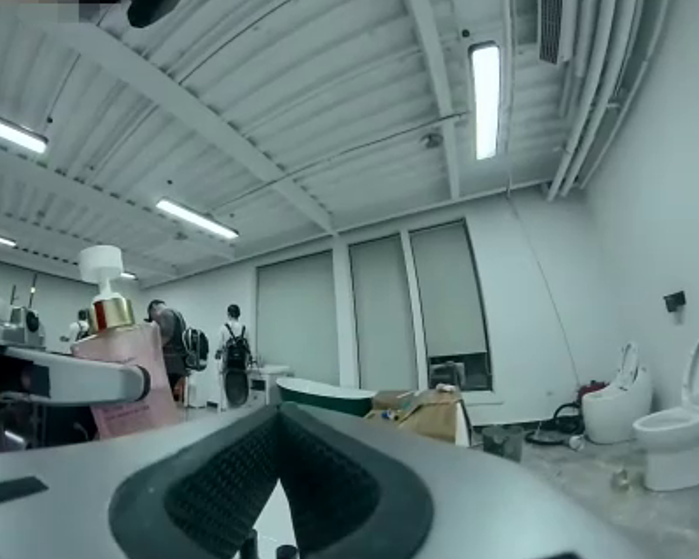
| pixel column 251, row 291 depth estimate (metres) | 4.3 |
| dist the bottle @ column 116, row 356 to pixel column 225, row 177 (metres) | 3.0 |
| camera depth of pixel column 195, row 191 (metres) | 2.8 |
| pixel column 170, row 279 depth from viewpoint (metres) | 4.9 |
